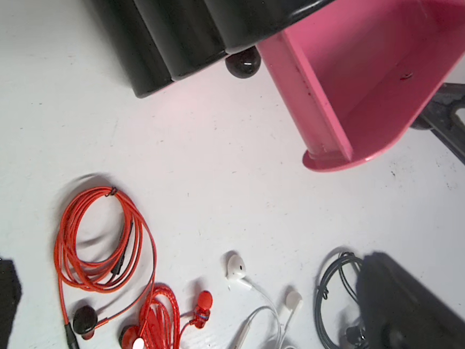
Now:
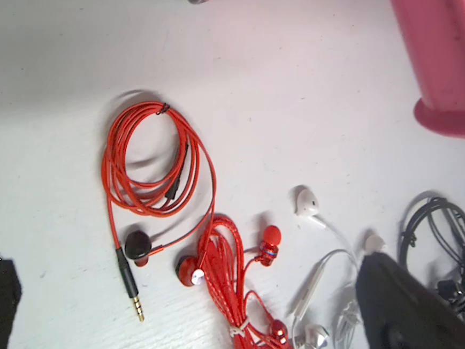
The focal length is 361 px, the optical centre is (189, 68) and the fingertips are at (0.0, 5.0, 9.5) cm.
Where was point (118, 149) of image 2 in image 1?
[70, 231]
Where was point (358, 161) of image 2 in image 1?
[280, 225]
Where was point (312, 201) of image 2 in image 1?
[239, 265]
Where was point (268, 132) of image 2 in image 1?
[203, 205]
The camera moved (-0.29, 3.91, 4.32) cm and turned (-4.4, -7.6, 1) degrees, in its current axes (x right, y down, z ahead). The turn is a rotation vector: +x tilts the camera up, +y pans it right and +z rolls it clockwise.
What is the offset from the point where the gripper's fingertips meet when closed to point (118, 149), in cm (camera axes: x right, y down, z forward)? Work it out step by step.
In image 1: (70, 231)
Lens distortion: small, but non-square pixels can throw off triangulation
Depth by eye: about 20.9 cm
Right of the camera: about -4.1 cm
Down from the camera: about 4.4 cm
From the fingertips = (right, down, depth) - fingertips = (-4.1, 4.4, 20.9) - (0.0, 5.0, 9.5) = (-4.1, -0.6, 11.4) cm
Between the fingers? no
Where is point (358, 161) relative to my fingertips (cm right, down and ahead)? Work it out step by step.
In image 1: (280, 225)
Lens distortion: small, but non-square pixels can throw off triangulation
Depth by eye: about 28.2 cm
Right of the camera: about 13.3 cm
Down from the camera: about 6.8 cm
From the fingertips = (right, down, depth) - fingertips = (13.3, 6.8, 28.2) - (0.0, 5.0, 9.5) = (13.3, 1.8, 18.7) cm
Between the fingers? no
